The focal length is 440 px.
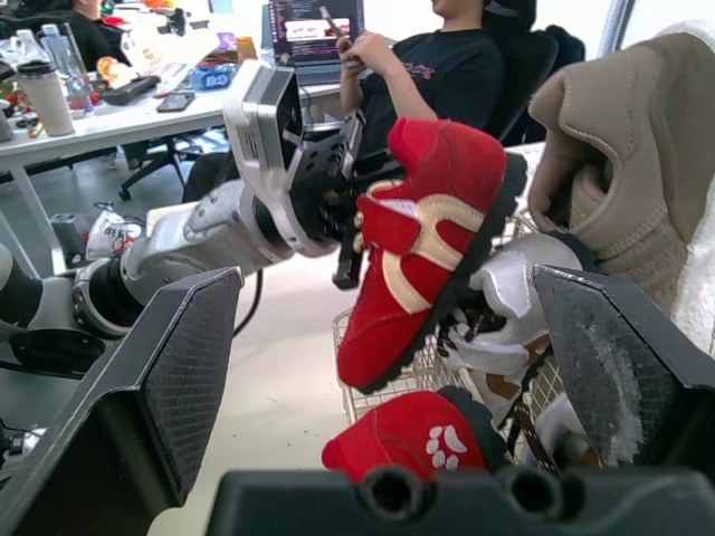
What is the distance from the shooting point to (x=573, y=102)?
20.6 cm

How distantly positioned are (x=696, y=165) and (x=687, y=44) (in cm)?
5.6

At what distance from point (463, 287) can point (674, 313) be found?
122 mm

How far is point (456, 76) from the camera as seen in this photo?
3.280 ft

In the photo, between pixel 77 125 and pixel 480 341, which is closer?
pixel 480 341

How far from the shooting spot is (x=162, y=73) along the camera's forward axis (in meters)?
1.47

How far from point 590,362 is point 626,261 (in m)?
0.17

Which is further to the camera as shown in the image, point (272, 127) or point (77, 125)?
point (77, 125)

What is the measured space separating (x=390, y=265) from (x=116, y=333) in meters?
0.24

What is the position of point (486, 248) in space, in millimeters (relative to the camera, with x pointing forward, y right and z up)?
(204, 60, 9)

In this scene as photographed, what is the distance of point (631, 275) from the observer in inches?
8.73

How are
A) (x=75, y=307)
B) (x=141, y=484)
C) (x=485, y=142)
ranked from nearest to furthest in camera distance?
(x=141, y=484)
(x=485, y=142)
(x=75, y=307)

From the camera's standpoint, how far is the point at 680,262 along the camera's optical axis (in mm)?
219

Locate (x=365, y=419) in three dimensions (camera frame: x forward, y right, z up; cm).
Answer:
(18.4, 0.3, -6.4)

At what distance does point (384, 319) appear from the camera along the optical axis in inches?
8.71

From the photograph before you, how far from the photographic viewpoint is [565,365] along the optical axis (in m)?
0.09

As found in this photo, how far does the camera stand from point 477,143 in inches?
7.58
